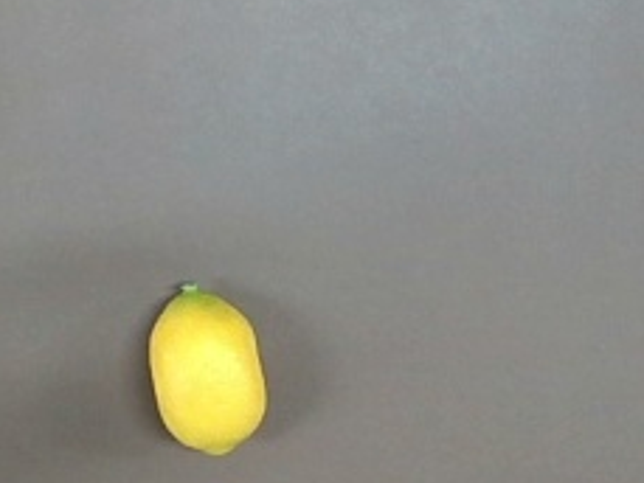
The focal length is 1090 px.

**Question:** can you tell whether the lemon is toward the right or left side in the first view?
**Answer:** left

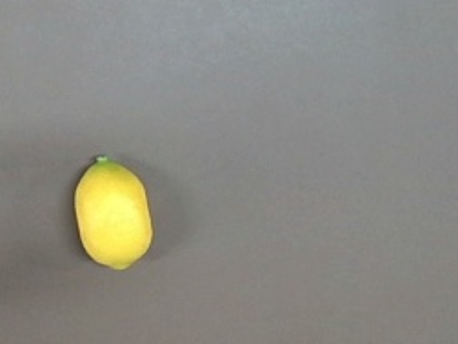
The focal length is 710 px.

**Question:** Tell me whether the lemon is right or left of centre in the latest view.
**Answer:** left

